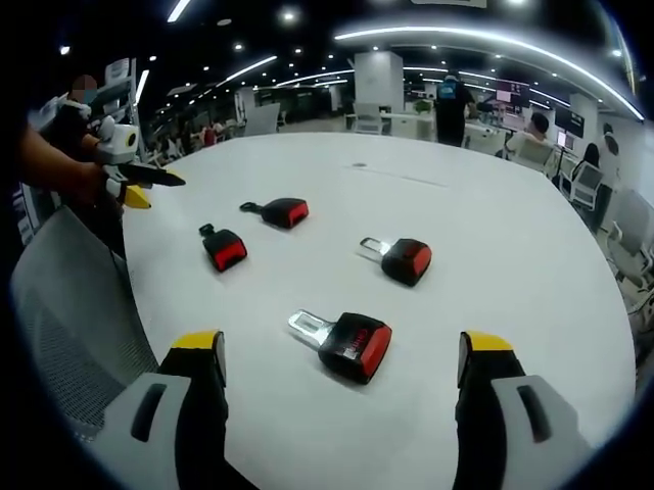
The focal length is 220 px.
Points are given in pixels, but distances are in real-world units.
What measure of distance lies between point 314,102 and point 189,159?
17.338 feet

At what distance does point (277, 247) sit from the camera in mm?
301

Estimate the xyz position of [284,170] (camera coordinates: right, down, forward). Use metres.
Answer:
(-0.154, -0.216, 0.624)

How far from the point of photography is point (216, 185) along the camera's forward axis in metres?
0.589

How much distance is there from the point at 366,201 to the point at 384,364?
31.1 cm

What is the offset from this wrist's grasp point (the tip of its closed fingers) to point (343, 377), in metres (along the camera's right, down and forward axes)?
(0.003, 0.047, 0.024)

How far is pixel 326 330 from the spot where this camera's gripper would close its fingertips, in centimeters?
6.3

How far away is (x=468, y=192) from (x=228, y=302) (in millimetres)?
532

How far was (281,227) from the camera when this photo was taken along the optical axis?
0.338 m

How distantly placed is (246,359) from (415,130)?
3.292 metres

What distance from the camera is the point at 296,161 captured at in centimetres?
70.7

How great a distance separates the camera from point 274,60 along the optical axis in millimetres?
4232

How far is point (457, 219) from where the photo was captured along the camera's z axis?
33.7 centimetres

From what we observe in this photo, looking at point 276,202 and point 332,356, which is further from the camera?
point 276,202

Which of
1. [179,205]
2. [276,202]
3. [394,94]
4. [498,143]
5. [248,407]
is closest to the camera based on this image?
[248,407]

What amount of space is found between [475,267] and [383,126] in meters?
3.218

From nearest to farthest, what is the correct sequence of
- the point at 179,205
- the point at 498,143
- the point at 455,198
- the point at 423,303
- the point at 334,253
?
the point at 423,303 → the point at 334,253 → the point at 455,198 → the point at 179,205 → the point at 498,143

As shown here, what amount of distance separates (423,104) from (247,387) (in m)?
3.898

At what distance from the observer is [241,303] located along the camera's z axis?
21.7 cm

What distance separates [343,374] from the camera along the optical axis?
5.82 inches

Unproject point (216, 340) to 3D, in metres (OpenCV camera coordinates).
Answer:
(-0.049, 0.041, 0.073)

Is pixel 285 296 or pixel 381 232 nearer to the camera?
pixel 285 296

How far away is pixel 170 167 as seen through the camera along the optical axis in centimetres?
105.2

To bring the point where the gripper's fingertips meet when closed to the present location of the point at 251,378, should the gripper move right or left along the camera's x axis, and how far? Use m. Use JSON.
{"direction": "left", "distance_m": 0.074}

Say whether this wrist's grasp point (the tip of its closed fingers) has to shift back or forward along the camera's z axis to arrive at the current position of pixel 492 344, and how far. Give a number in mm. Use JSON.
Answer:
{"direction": "back", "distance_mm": 62}

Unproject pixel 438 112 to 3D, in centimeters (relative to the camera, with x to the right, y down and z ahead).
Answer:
(130.3, -162.1, 213.9)

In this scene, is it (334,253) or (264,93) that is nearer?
(334,253)
